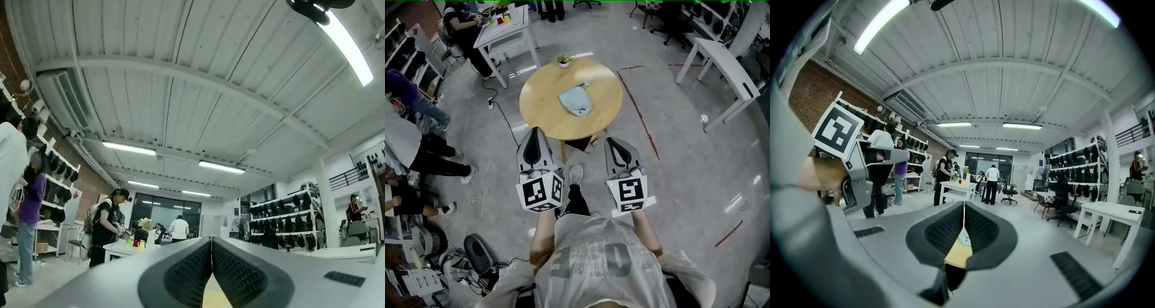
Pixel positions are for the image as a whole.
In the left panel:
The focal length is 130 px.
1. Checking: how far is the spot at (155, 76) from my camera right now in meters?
1.80
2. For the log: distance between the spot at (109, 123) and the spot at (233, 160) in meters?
3.23
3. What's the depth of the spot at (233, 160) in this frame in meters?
3.39
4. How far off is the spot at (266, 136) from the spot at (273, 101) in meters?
0.85
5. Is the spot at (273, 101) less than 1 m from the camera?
nope
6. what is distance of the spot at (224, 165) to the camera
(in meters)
2.93
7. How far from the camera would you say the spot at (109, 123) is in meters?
2.73
